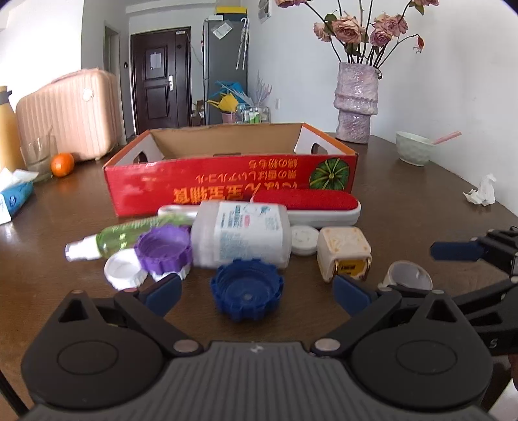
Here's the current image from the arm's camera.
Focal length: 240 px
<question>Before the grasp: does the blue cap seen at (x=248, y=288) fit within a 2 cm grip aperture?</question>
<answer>No</answer>
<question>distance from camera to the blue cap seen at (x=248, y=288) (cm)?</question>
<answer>17.6</answer>
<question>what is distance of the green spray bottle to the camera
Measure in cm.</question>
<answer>21.4</answer>
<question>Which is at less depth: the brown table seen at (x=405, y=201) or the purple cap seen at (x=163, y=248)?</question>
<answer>purple cap</answer>
